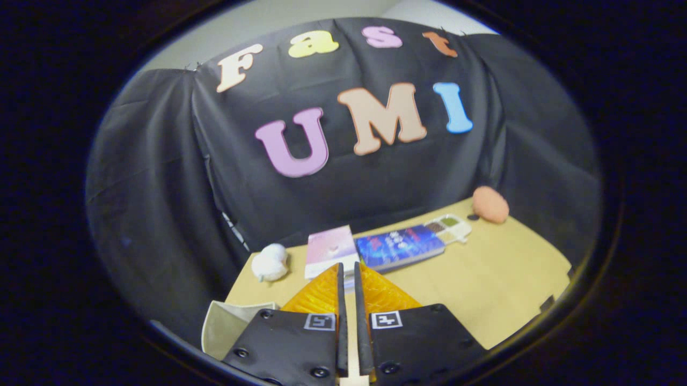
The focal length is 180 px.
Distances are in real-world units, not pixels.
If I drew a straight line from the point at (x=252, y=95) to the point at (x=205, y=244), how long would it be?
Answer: 81.5 cm
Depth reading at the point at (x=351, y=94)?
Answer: 63.3 cm
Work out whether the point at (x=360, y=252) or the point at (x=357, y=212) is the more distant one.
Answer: The point at (x=357, y=212)
